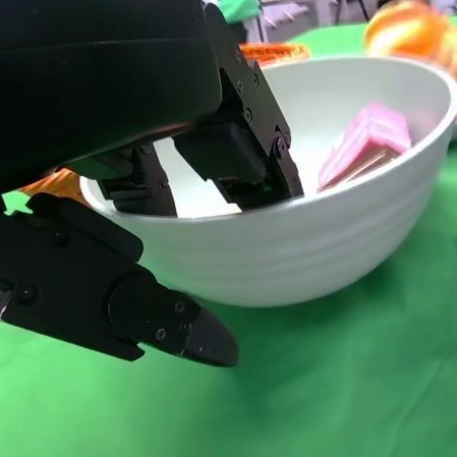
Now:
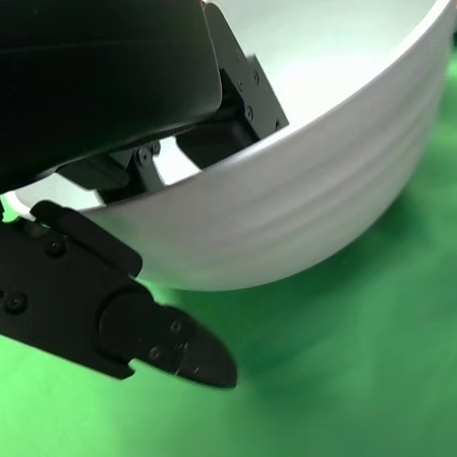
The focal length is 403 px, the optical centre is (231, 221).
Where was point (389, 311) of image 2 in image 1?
[365, 354]
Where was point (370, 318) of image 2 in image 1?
[350, 358]
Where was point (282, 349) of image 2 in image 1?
[272, 376]
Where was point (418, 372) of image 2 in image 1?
[388, 404]
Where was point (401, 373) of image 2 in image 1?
[374, 404]
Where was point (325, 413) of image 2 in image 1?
[308, 432]
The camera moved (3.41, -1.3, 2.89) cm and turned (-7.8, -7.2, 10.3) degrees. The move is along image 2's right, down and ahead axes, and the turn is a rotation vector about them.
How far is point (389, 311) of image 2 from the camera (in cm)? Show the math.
In image 1: (365, 354)
Lens distortion: small
With the camera's turn undone = (365, 354) rotated by (7.8, 7.2, -10.3) degrees = (436, 270)
Shift in x = 436 - 389 = 47 px
Pixels from centre = 436 - 231 = 205 px
Depth = (focal length · move right - pixels from centre · move ahead) / shift = (403 · 3.41 - 205 · 2.89) / 47 = (1374.23 - 592.45) / 47 = 781.78 / 47 = 16.6 cm
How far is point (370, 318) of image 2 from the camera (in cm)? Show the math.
In image 1: (350, 358)
Lens distortion: small
With the camera's turn undone = (350, 358) rotated by (7.8, 7.2, -10.3) degrees = (421, 276)
Shift in x = 421 - 370 = 51 px
Pixels from centre = 421 - 231 = 190 px
Depth = (focal length · move right - pixels from centre · move ahead) / shift = (403 · 3.41 - 190 · 2.89) / 51 = (1374.23 - 549.1) / 51 = 825.13 / 51 = 16.2 cm
